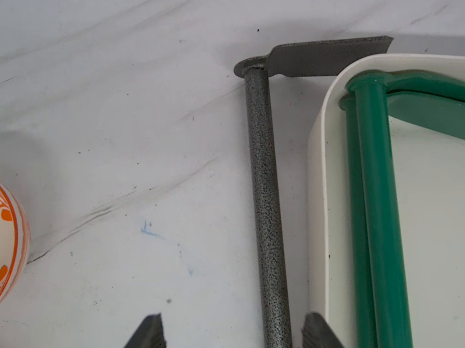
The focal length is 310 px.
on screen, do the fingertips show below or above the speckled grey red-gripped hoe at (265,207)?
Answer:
Below
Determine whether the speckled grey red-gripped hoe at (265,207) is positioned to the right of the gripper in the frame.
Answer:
Yep
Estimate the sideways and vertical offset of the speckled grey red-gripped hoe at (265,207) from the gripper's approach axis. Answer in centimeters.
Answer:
3.9 cm to the right, 6.9 cm down
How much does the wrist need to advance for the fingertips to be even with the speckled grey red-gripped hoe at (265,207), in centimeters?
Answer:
Approx. 14.8 cm
